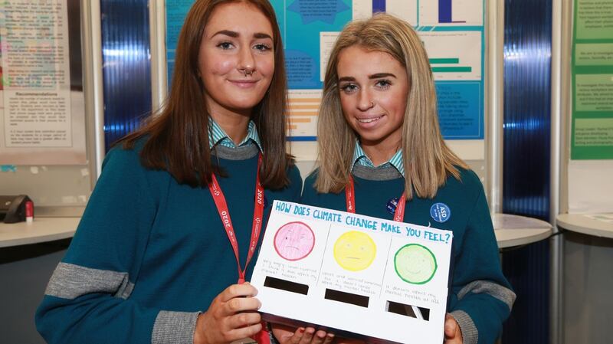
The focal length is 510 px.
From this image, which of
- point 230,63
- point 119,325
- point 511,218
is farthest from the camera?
point 511,218

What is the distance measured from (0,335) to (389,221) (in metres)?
3.02

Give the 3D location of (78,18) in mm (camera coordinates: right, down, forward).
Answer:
(-1514, -1018, 3357)

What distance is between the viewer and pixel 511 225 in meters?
3.01

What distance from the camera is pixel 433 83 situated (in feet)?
5.45

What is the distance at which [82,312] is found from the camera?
4.23 feet

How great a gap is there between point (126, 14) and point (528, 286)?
330 cm

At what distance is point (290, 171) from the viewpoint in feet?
6.14

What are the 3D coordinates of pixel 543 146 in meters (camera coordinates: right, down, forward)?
(1.62, -0.17, 3.45)

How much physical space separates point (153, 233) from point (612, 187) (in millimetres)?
3219

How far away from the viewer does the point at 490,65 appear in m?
3.38

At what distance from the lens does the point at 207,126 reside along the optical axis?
1.55 m

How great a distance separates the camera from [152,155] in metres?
1.43

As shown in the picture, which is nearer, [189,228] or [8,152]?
[189,228]

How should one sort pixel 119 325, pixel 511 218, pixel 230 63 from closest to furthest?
1. pixel 119 325
2. pixel 230 63
3. pixel 511 218

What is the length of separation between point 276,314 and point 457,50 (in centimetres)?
266

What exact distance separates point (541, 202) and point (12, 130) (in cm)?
361

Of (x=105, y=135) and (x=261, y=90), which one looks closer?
(x=261, y=90)

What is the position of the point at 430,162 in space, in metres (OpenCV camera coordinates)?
(0.39, -0.03, 1.59)

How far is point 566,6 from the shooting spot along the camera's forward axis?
3346 millimetres

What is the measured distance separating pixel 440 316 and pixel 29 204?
2916 millimetres

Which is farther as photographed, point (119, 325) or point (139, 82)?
point (139, 82)

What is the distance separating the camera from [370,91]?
1593mm
